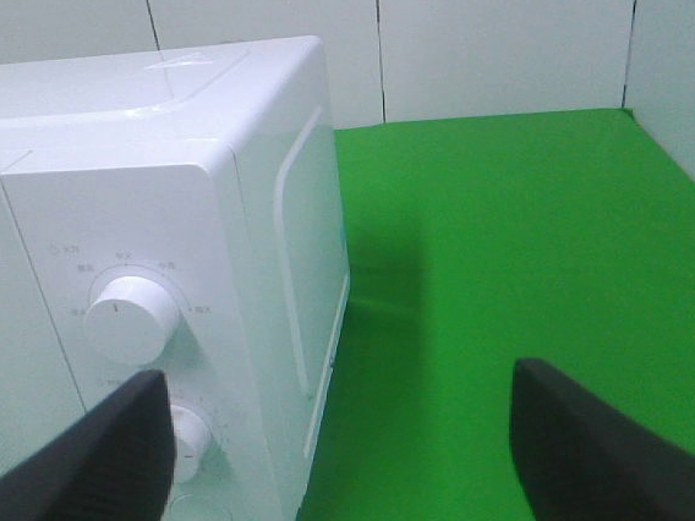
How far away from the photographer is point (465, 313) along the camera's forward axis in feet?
1.761

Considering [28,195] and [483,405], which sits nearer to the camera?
[28,195]

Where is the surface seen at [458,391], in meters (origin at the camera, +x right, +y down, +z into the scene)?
(0.082, 0.097, 0.459)

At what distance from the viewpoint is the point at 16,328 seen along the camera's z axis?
0.288 m

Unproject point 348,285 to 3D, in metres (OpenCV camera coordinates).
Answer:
(0.001, 0.023, 0.563)

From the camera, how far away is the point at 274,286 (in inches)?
12.74

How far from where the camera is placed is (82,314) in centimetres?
28.0

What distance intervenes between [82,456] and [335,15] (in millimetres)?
860

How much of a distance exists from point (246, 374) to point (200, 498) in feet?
0.293

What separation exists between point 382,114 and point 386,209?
26.6 centimetres

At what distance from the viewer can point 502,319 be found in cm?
52.4

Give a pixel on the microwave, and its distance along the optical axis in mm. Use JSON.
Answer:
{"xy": [122, 219], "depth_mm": 254}

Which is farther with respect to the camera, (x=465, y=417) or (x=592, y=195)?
(x=592, y=195)

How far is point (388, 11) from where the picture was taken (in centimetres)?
86.0

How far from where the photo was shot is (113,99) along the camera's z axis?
0.333 metres

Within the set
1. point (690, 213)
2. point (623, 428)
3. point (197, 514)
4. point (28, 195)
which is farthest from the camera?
point (690, 213)

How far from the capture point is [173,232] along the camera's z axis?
10.02 inches

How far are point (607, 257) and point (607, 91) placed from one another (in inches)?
16.15
